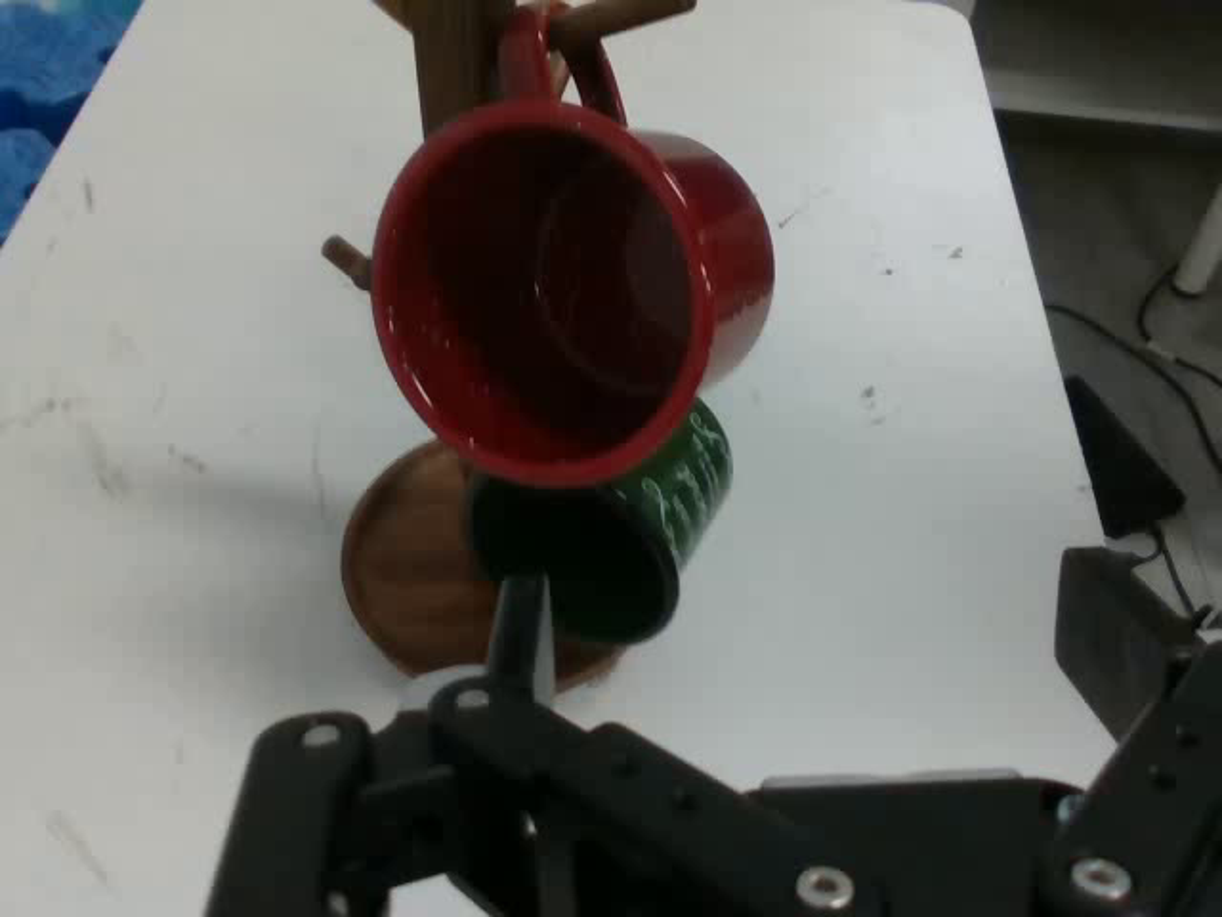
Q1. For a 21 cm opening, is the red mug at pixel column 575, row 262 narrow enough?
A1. Yes.

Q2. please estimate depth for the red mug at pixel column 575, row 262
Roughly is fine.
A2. 39 cm.

